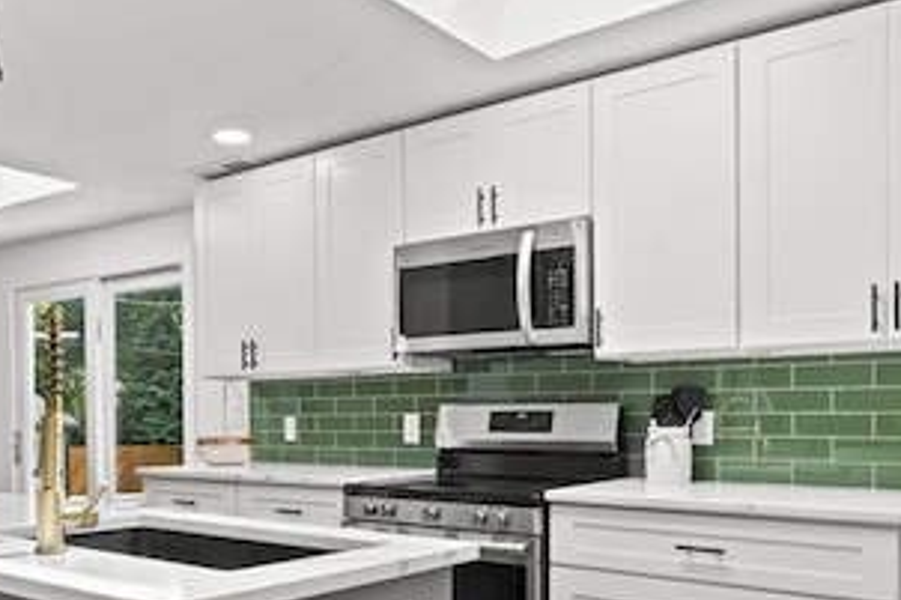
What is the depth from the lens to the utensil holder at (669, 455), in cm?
324.4
